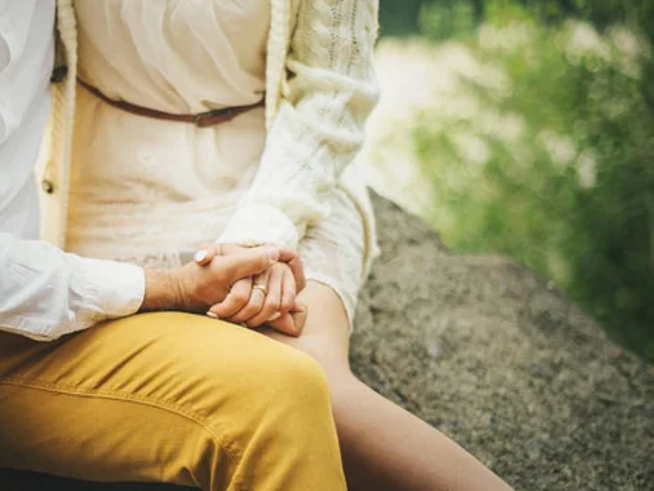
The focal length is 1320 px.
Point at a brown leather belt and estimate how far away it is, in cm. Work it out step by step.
Location: (170, 116)
Endpoints: (77, 80), (262, 105)
Apparent size = sqrt((262 - 77)^2 + (105 - 80)^2) = 187 px
Physical size: about 20.0 cm
Depth = focal length * physical size / apparent size = 1320 * 20.0 / 187 = 141.2 cm
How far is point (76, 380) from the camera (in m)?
1.187
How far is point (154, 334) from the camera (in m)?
1.187
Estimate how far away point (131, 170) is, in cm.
141.3
